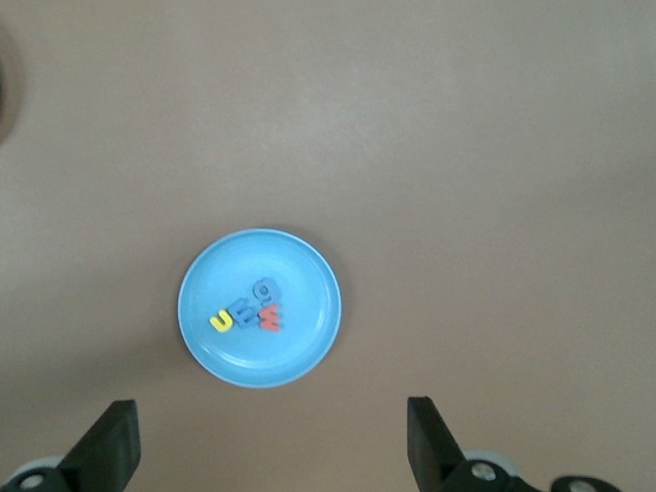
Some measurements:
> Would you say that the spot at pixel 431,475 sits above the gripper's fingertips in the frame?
No.
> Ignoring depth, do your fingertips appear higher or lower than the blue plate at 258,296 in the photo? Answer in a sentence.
The fingertips are lower in the photo.
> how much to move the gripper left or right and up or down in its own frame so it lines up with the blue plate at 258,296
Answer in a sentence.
In the tool frame, pointing the fingers straight at the blue plate at 258,296 calls for a shift of 0.043 metres left and 0.060 metres down.
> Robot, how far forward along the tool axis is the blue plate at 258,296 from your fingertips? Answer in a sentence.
The fingertips would draw even with the blue plate at 258,296 after a forward move of 0.405 metres.
